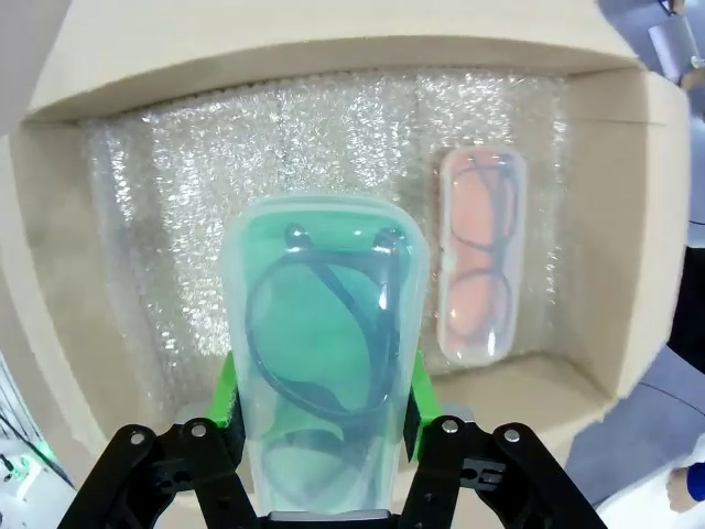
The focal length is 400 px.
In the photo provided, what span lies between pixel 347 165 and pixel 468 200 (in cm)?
8.5

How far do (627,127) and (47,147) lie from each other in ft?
1.186

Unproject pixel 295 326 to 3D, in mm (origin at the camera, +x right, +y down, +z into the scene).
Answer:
(-17, 16, 118)

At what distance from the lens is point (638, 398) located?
1.534m

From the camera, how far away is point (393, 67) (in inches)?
9.28

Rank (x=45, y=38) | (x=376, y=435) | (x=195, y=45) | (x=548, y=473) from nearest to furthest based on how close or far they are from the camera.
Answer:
(x=548, y=473)
(x=376, y=435)
(x=195, y=45)
(x=45, y=38)

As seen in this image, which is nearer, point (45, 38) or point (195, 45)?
point (195, 45)

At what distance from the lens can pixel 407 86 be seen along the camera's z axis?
0.247m

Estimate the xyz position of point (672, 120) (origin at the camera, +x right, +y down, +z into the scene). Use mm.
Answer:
(221, -105, 198)

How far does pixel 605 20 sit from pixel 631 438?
1.974 metres

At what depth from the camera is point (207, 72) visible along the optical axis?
0.179 m

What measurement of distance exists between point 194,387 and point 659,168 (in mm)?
384

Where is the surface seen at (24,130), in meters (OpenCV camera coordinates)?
(-0.170, -0.074, 0.147)

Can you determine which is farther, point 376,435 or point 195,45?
point 195,45

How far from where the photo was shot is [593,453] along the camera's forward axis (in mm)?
1476

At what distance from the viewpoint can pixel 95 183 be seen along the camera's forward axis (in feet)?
0.722

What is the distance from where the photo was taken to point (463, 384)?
314 millimetres

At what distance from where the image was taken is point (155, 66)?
0.483 ft

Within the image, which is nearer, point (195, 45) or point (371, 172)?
point (195, 45)

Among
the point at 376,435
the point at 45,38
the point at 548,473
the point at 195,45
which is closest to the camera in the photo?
the point at 548,473

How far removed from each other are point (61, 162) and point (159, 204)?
8.0 cm

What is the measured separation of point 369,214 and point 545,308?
26.0 centimetres

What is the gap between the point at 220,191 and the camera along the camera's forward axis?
25.6cm
